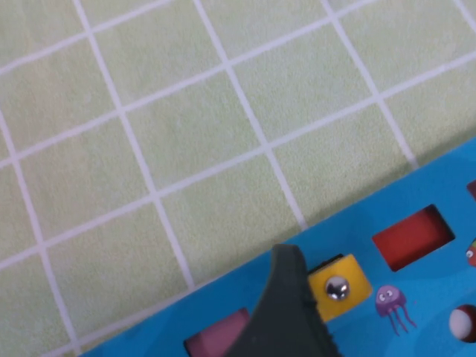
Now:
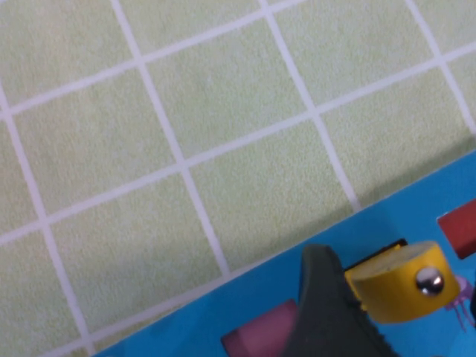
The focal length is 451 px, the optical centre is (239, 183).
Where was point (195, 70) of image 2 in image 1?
[167, 115]
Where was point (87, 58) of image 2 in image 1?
[79, 110]
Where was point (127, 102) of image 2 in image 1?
[111, 144]
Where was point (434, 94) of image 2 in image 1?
[371, 127]
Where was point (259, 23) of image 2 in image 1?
[220, 75]
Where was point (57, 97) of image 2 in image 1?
[55, 143]
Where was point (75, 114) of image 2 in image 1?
[68, 157]
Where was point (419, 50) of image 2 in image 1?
[357, 90]
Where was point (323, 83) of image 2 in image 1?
[275, 122]
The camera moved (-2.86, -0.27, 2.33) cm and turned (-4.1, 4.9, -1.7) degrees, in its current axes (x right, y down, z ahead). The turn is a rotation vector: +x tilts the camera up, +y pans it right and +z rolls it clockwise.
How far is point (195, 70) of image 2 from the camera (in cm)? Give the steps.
Same point in image 1: (167, 115)
Lens distortion: small
With the camera's turn undone = (167, 115) rotated by (4.1, -4.9, 1.7) degrees = (128, 77)
Parallax in x = 128 - 195 = -67 px
Pixels from centre = 128 - 239 = -111 px
Depth = (focal length × move right - pixels from centre × move ahead) / parallax = (451 × (-2.86) - (-111) × 2.33) / (-67) = (-1289.86 - (-258.63)) / (-67) = -1031.23 / (-67) = 15.4 cm
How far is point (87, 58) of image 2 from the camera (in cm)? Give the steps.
Same point in image 1: (79, 110)
Lens distortion: small
With the camera's turn undone = (79, 110) rotated by (4.1, -4.9, 1.7) degrees = (34, 68)
Parallax in x = 34 - 87 = -53 px
Pixels from centre = 34 - 239 = -205 px
Depth = (focal length × move right - pixels from centre × move ahead) / parallax = (451 × (-2.86) - (-205) × 2.33) / (-53) = (-1289.86 - (-477.65)) / (-53) = -812.21 / (-53) = 15.3 cm
